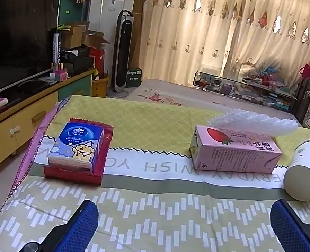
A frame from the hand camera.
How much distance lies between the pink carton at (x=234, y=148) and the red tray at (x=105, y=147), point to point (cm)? It's about 16.2 centimeters.
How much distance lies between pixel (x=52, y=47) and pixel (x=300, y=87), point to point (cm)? It's about 271.3 centimeters.
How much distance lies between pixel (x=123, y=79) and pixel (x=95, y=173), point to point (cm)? It's about 229.1 centimeters.
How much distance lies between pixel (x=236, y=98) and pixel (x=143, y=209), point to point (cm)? It's about 227.8 centimeters.
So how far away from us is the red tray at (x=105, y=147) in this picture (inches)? The red tray at (x=105, y=147) sits about 10.5 inches away.
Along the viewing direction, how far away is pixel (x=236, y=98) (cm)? Close to 224.4 centimeters.
